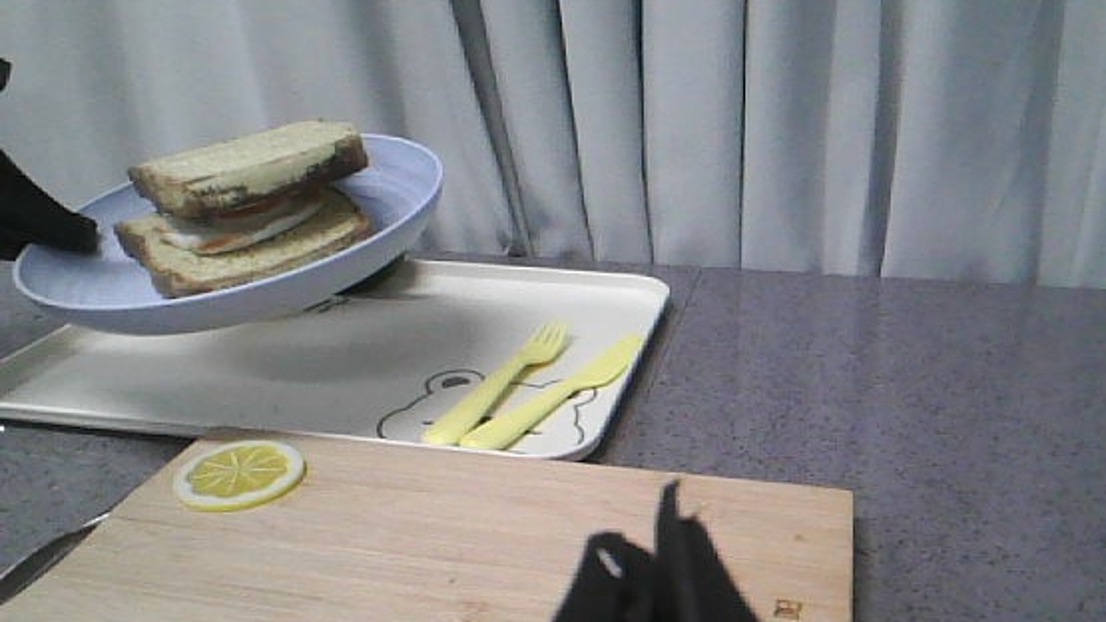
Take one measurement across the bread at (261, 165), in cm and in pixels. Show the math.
True size ≈ 12.2 cm
Opposite edges: (144, 196), (362, 140)
Size in the image = √((362 − 144)² + (196 − 140)²) = 225 px
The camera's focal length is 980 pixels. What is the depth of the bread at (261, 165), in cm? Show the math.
Distance = focal length × true size ÷ size in the image = 980 × 12.2 ÷ 225 = 53.1 cm
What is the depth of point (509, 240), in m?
0.805
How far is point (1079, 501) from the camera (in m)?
0.475
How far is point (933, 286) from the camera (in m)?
0.735
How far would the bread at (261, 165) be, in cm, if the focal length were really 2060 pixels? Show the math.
Distance = focal length × true size ÷ size in the image = 2060 × 12.2 ÷ 225 = 111.7 cm
